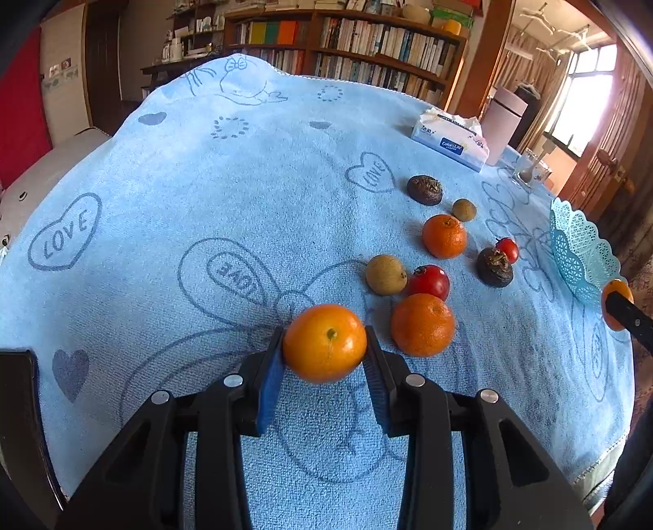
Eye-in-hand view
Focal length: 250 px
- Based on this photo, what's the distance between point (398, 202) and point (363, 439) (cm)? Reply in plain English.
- The real-world distance between point (398, 202) and point (363, 439) is approximately 20.9 centimeters.
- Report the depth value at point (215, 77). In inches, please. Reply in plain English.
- The range from the camera to point (215, 77) is 11.0 inches.
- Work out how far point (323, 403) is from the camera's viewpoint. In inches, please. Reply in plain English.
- The distance between the lens and point (323, 403) is 4.6 inches.
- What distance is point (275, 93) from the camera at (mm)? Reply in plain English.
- From the lens, point (275, 93) is about 378 millimeters away.
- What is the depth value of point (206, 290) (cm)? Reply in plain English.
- The z-distance from the camera to point (206, 290) is 14.5 centimeters.
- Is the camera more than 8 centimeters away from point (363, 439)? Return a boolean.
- true
